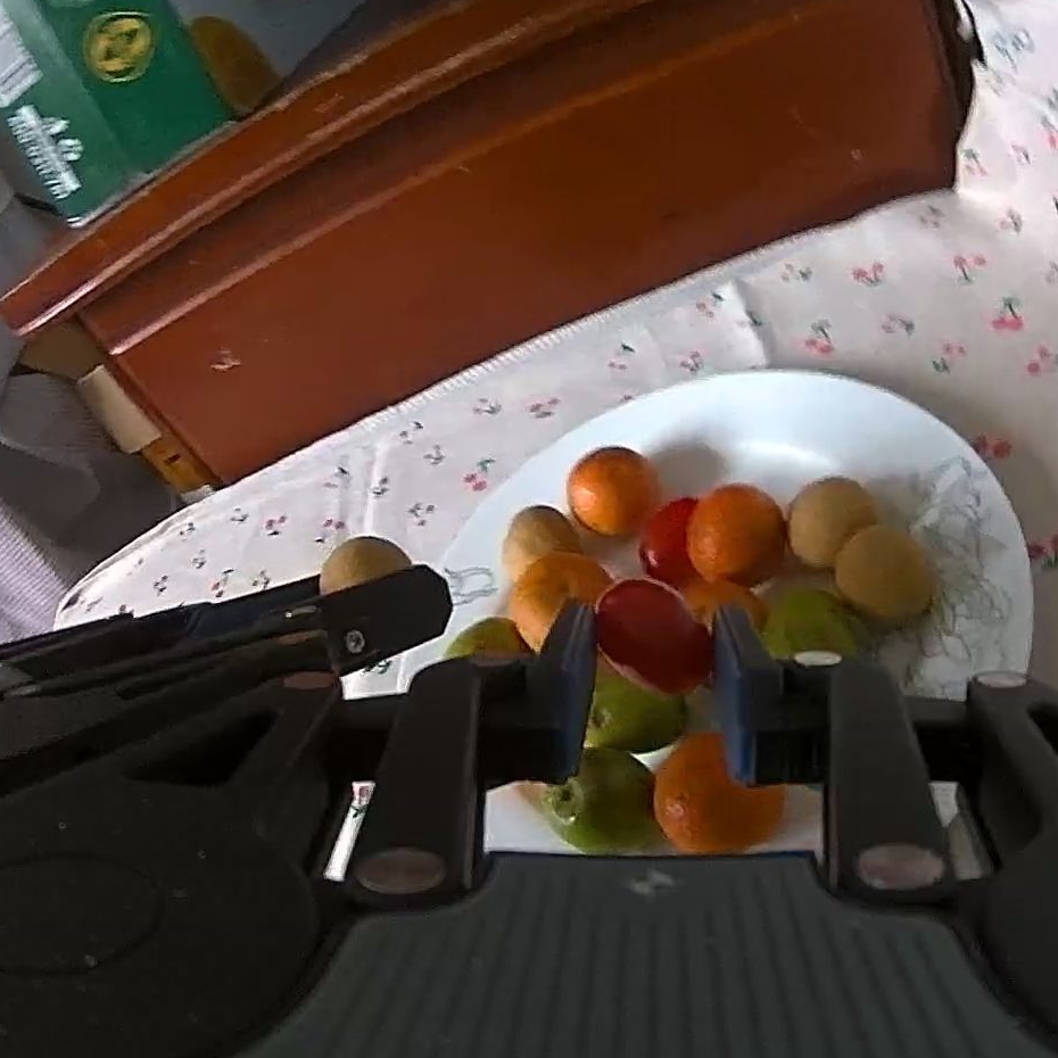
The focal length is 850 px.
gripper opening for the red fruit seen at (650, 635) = 1.5 cm.
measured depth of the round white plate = 29.5 cm.
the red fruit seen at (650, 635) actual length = 2.2 cm.
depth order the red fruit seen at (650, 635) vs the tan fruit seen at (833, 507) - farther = The tan fruit.
